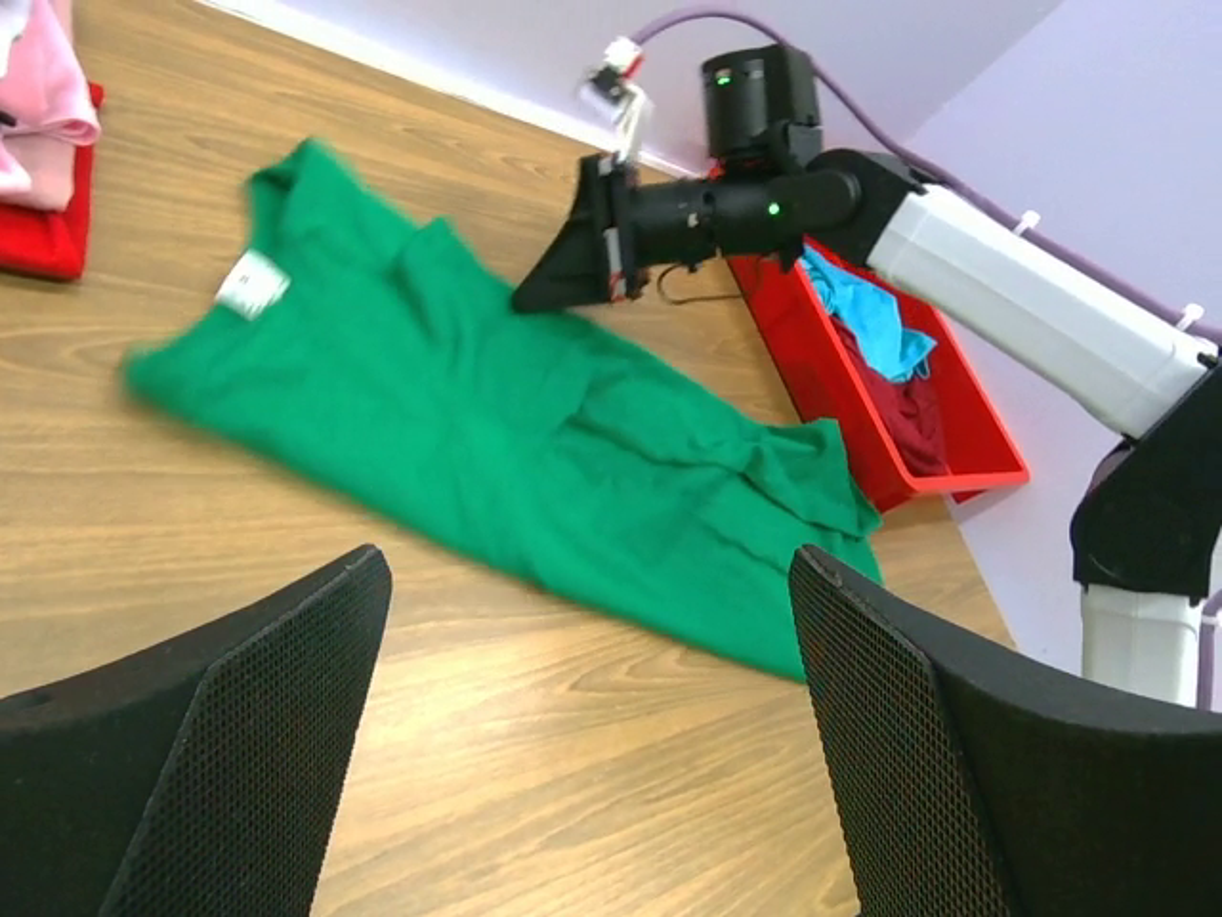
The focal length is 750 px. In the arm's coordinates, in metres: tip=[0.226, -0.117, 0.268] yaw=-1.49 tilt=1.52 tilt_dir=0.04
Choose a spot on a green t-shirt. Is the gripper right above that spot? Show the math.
Green t-shirt: pixel (537, 444)
Going straight down, the gripper lands at: (256, 800)
Offset right in the picture ≈ 0.118 m
Offset up in the picture ≈ 0.240 m
Picture right, in the arm's axes = (cos(yaw), sin(yaw)) = (cos(-1.49), sin(-1.49)) = (0.081, -0.997)
Picture up, in the arm's axes = (-sin(yaw), cos(yaw)) = (0.997, 0.081)
Move = offset right · picture right + offset up · picture up = 0.118 · (0.081, -0.997) + 0.240 · (0.997, 0.081) = (0.249, -0.098) m
New position = tip + move = (0.226, -0.117) + (0.249, -0.098) = (0.475, -0.215) m
Length of the move = √(0.249² + (-0.098)²) = 0.268 m
Lined up (within 0.02 m)? 0.268 ≥ 0.02, so no
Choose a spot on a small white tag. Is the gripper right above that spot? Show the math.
Small white tag: pixel (256, 281)
Going straight down, the gripper lands at: (256, 800)
Offset right in the picture ≈ -0.076 m
Offset up in the picture ≈ 0.265 m
Picture right, in the arm's axes = (cos(yaw), sin(yaw)) = (cos(-1.49), sin(-1.49)) = (0.081, -0.997)
Picture up, in the arm's axes = (-sin(yaw), cos(yaw)) = (0.997, 0.081)
Move = offset right · picture right + offset up · picture up = -0.076 · (0.081, -0.997) + 0.265 · (0.997, 0.081) = (0.258, 0.097) m
New position = tip + move = (0.226, -0.117) + (0.258, 0.097) = (0.484, -0.020) m
Length of the move = √(0.258² + 0.097²) = 0.276 m
Lined up (within 0.02 m)? 0.276 ≥ 0.02, so no
